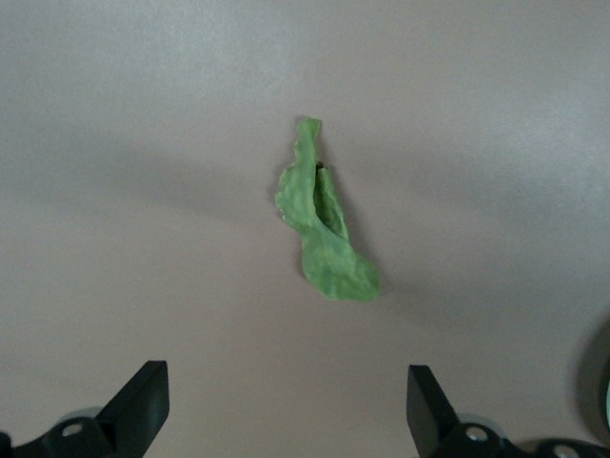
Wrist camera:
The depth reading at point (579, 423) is 36.1 centimetres.
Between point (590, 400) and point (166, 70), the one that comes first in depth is point (166, 70).
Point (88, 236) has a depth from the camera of 34.0 centimetres.
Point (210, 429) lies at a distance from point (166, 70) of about 32.2 centimetres.
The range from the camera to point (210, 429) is 39.2 centimetres.
